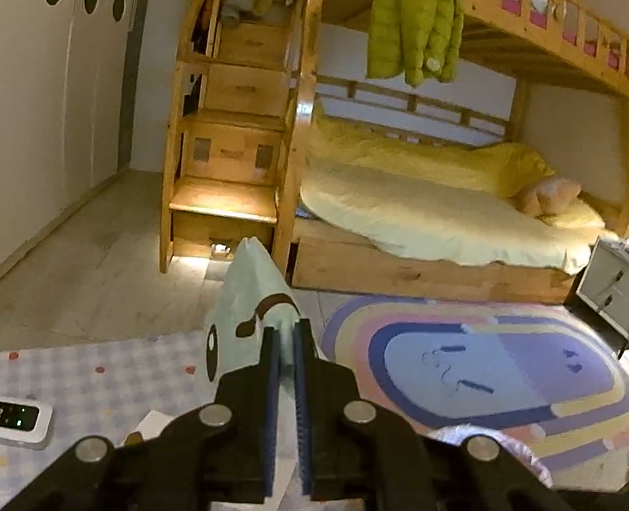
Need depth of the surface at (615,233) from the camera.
Approximately 176.0 centimeters.

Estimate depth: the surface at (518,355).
Approximately 135.1 centimeters.

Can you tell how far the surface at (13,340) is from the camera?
Approximately 90.2 centimeters.

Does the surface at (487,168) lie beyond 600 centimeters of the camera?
No.

